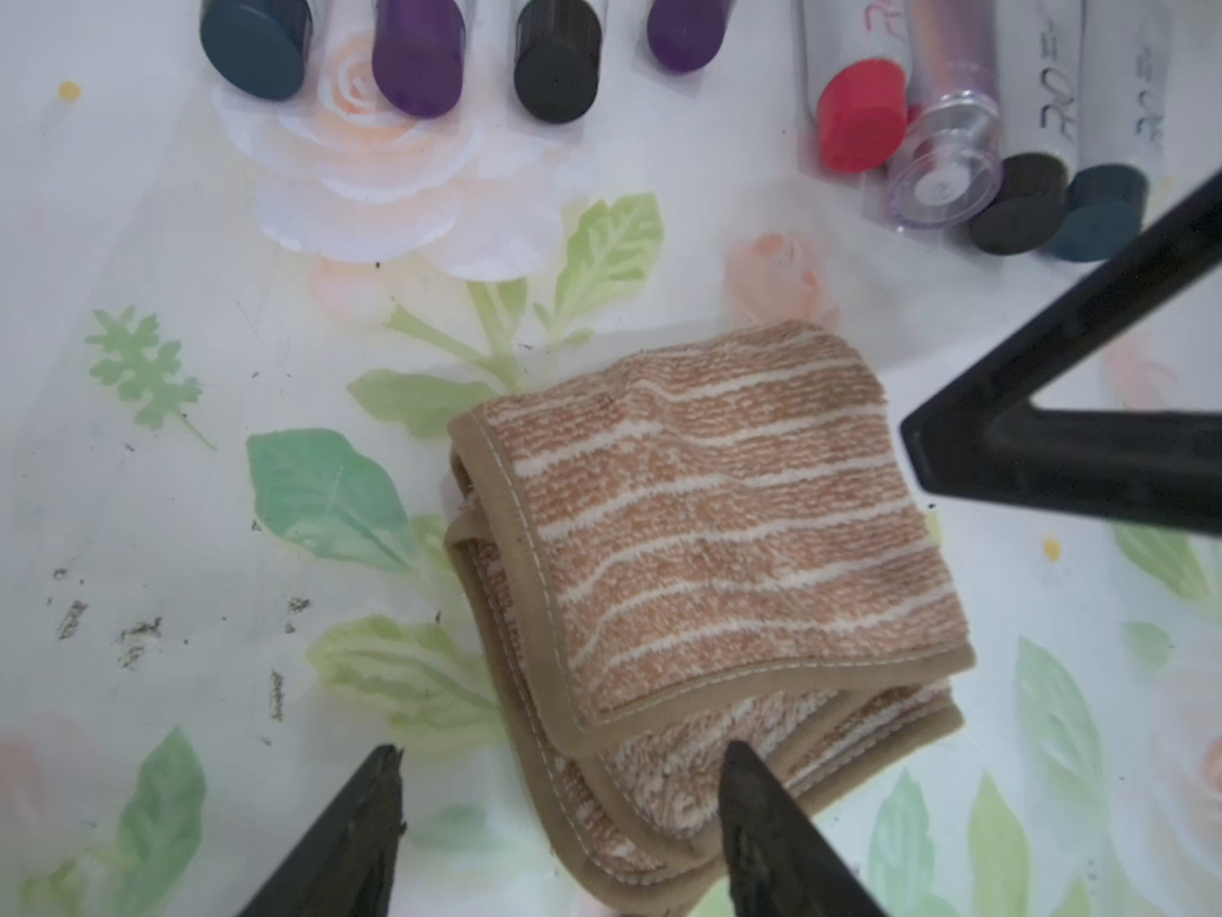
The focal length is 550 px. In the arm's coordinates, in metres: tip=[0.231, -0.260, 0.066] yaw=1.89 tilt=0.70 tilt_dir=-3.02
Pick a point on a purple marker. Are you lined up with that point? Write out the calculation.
Purple marker: pixel (414, 57)
Where the gripper would land if lowered vertically: (549, 737)
Offset right in the picture: about -0.042 m
Offset up in the picture: about 0.177 m
Picture right, in the arm's axes = (cos(yaw), sin(yaw)) = (cos(1.89), sin(1.89)) = (-0.314, 0.949)
Picture up, in the arm's axes = (-sin(yaw), cos(yaw)) = (-0.949, -0.314)
Move = offset right * picture right + offset up * picture up = -0.042 * (-0.314, 0.949) + 0.177 * (-0.949, -0.314) = (-0.155, -0.095) m
Goal = tip + move = (0.231, -0.260) + (-0.155, -0.095) = (0.076, -0.355) m
Distance to move = sqrt((-0.155)^2 + (-0.095)^2) = 0.182 m
Lined up (within 0.02 m)? 0.182 >= 0.02, so no
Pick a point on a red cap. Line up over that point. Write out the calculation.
Red cap: pixel (862, 111)
Where the gripper would land if lowered vertically: (549, 737)
Offset right in the picture: about 0.105 m
Offset up in the picture: about 0.181 m
Picture right, in the arm's axes = (cos(yaw), sin(yaw)) = (cos(1.89), sin(1.89)) = (-0.314, 0.949)
Picture up, in the arm's axes = (-sin(yaw), cos(yaw)) = (-0.949, -0.314)
Move = offset right * picture right + offset up * picture up = 0.105 * (-0.314, 0.949) + 0.181 * (-0.949, -0.314) = (-0.205, 0.043) m
Goal = tip + move = (0.231, -0.260) + (-0.205, 0.043) = (0.026, -0.217) m
Distance to move = sqrt((-0.205)^2 + 0.043^2) = 0.209 m
Lined up to begin with (within 0.02 m)? 0.209 >= 0.02, so no
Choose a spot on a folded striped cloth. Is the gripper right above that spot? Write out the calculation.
Folded striped cloth: pixel (715, 545)
Where the gripper would land if lowered vertically: (549, 737)
Offset right in the picture: about 0.040 m
Offset up in the picture: about 0.042 m
Picture right, in the arm's axes = (cos(yaw), sin(yaw)) = (cos(1.89), sin(1.89)) = (-0.314, 0.949)
Picture up, in the arm's axes = (-sin(yaw), cos(yaw)) = (-0.949, -0.314)
Move = offset right * picture right + offset up * picture up = 0.040 * (-0.314, 0.949) + 0.042 * (-0.949, -0.314) = (-0.052, 0.025) m
Goal = tip + move = (0.231, -0.260) + (-0.052, 0.025) = (0.179, -0.235) m
Distance to move = sqrt((-0.052)^2 + 0.025^2) = 0.058 m
Lined up (within 0.02 m)? 0.058 >= 0.02, so no
